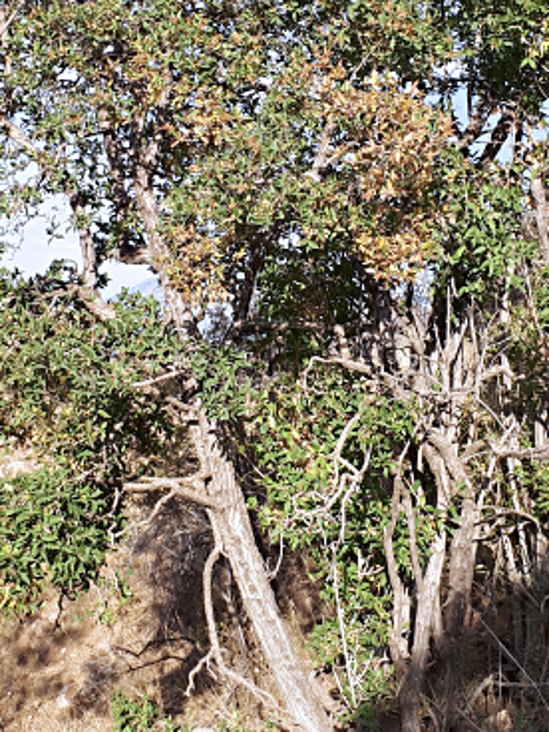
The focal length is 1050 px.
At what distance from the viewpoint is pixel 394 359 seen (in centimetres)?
643

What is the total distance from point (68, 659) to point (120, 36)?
5.52m

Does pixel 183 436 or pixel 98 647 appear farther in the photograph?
pixel 98 647

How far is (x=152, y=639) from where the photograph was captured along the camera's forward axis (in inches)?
351

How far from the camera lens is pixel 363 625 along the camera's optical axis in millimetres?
6454

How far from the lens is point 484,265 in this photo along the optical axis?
214 inches

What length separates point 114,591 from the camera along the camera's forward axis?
5.95 m

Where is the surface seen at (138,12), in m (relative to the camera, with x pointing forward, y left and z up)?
(5.21, 0.70, 1.81)

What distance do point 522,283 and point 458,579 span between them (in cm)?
176

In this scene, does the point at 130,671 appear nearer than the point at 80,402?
No

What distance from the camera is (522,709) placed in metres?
5.65

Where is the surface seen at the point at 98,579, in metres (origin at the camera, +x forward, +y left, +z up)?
(5.66, 0.91, -1.09)

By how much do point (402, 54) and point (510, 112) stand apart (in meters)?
0.95

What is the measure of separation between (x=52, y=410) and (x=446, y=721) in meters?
2.77

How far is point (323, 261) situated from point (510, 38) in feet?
5.20

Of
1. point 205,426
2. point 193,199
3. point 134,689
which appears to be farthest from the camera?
point 134,689

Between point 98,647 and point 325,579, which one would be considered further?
point 98,647

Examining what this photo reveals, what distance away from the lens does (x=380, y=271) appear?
509 cm

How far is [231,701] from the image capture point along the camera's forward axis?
24.3 feet

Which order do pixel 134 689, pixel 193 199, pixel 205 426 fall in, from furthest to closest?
pixel 134 689 > pixel 205 426 > pixel 193 199

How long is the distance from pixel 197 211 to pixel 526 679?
2.97 meters

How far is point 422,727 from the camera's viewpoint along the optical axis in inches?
244

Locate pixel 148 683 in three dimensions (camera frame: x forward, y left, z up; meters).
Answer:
(8.30, 0.95, -2.36)
